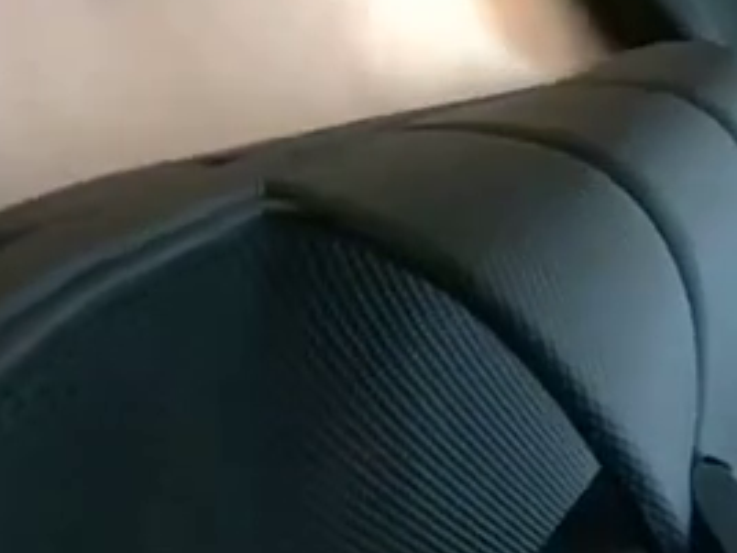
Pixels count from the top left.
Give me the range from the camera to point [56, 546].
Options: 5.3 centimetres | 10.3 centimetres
10.3 centimetres
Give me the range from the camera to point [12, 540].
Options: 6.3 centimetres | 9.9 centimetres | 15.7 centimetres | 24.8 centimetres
9.9 centimetres
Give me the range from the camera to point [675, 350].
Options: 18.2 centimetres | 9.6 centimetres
9.6 centimetres
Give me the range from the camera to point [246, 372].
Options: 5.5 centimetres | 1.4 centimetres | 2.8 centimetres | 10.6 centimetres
10.6 centimetres
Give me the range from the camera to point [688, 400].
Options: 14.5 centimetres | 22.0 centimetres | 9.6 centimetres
9.6 centimetres
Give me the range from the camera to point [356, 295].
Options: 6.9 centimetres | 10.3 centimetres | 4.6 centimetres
10.3 centimetres
